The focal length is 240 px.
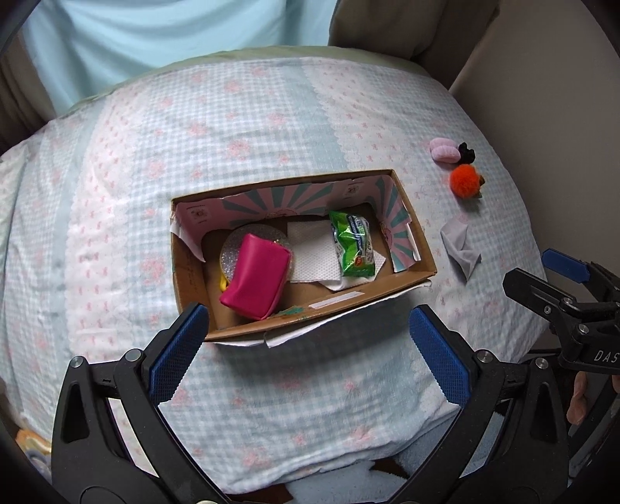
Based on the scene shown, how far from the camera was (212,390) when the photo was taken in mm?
269

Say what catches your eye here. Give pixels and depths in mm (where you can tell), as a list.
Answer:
- glittery disc (233,252)
- orange pompom (465,181): 419 mm
- white tissue (314,256): 363 mm
- grey cloth (461,248): 408 mm
- green wipes pack (353,244): 337 mm
- pink pouch (258,277): 283 mm

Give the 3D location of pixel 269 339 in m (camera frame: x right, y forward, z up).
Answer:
(-0.044, 0.236, -0.108)

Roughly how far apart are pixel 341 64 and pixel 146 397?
0.768 metres

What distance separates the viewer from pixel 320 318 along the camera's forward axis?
25.0 cm

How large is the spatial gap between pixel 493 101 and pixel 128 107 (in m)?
1.203

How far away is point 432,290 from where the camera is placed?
0.378 metres

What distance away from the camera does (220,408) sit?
260mm

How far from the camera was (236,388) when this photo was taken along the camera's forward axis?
10.92 inches

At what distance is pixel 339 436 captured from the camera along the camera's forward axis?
26.8 centimetres

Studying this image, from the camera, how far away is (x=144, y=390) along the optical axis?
0.164 feet

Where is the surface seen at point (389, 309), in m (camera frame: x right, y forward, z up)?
(0.125, 0.355, -0.115)

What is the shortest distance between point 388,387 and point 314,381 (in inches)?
4.76

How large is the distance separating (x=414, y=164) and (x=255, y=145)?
1.105ft

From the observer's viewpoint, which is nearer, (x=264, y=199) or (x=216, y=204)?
(x=216, y=204)

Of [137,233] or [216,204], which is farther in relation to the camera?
[137,233]

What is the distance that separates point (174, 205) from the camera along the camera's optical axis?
0.261 meters

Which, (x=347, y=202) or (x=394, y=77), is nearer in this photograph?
(x=347, y=202)
